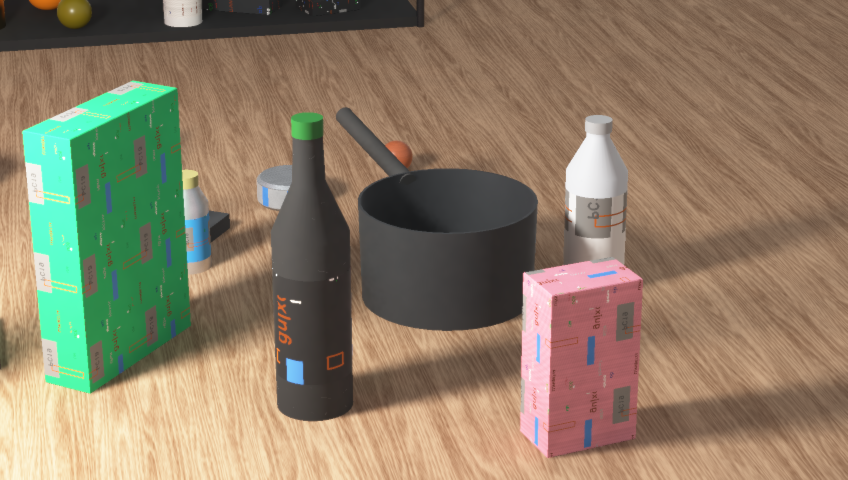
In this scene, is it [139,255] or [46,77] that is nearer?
[139,255]

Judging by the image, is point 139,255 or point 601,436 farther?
point 139,255

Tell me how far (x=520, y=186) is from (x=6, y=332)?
0.592 meters

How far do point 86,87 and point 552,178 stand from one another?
2.597 ft

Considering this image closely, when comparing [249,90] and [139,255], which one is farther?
[249,90]

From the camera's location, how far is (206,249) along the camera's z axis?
2.121m

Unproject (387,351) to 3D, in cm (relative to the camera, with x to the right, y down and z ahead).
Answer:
(-3.9, 11.8, 193.0)

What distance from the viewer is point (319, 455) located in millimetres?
1724

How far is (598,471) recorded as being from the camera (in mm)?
1695

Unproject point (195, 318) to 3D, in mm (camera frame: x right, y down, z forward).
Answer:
(-252, 86, 2008)

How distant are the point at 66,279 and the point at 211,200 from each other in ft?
1.805

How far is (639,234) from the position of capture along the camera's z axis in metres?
2.229

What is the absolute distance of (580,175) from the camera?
79.27 inches

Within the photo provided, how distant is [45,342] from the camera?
6.054 ft

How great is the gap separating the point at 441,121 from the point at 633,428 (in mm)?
963

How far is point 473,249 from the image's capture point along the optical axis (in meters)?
1.942

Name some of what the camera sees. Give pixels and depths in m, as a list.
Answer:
- bottle (311,287): 1.732 m

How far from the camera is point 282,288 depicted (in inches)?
68.65
